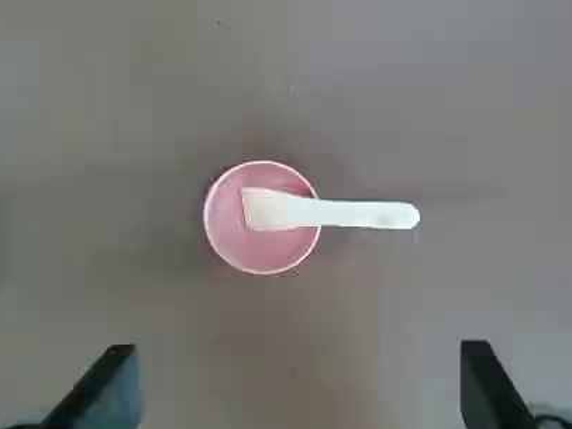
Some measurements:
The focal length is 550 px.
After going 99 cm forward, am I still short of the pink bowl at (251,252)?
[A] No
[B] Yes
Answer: [A]
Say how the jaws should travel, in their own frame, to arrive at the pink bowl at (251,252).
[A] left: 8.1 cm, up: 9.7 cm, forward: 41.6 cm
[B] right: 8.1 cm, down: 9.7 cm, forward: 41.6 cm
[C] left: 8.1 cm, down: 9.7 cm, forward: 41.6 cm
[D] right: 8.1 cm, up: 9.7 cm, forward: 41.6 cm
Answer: [C]
